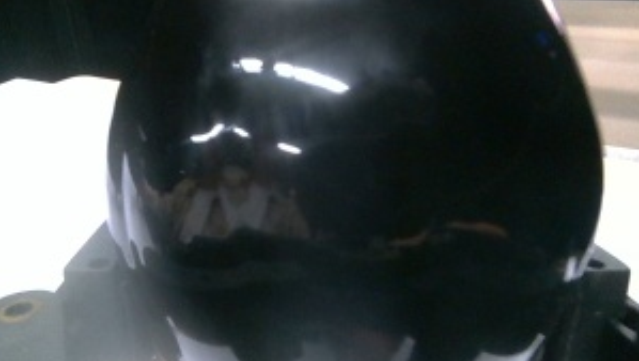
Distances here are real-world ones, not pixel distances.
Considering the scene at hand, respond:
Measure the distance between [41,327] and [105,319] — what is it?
13mm

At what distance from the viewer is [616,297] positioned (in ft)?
0.252

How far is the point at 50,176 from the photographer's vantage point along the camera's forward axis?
384mm

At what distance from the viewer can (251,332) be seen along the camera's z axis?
0.194 ft

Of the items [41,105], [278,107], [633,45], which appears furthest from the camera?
[633,45]

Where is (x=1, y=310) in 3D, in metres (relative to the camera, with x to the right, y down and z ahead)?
(-0.045, 0.018, 0.061)

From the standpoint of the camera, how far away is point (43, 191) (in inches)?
14.25

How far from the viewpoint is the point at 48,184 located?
369 millimetres

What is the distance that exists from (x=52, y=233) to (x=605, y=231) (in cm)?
37.2

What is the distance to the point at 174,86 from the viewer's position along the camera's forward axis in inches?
2.19

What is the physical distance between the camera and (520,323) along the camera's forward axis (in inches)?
2.51

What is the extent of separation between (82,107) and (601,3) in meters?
1.339

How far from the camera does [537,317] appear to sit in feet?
0.214

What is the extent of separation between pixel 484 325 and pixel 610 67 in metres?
1.561

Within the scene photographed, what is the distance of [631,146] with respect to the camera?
144.7 centimetres

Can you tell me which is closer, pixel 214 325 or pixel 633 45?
pixel 214 325

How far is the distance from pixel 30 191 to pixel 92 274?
35.7 cm

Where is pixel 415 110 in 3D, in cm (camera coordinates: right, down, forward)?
(1.0, -0.8, 5.2)

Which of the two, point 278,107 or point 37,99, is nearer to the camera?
point 278,107

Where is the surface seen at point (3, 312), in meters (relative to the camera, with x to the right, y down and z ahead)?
(-0.044, 0.019, 0.061)

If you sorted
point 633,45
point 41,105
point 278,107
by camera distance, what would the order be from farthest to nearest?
point 633,45 → point 41,105 → point 278,107

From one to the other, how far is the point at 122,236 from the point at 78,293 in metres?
0.012
